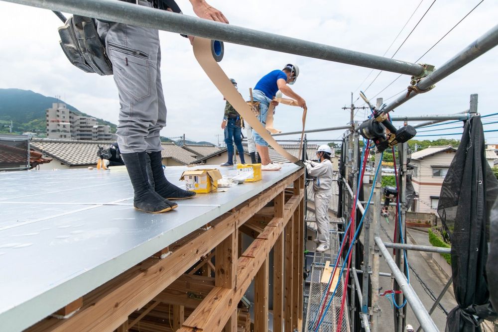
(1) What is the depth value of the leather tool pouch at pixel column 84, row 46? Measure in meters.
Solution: 1.44
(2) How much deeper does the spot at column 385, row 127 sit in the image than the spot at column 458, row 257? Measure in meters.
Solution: 0.35
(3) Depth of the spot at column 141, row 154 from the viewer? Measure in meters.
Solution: 1.43
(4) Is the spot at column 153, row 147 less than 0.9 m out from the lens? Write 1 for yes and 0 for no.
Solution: 0
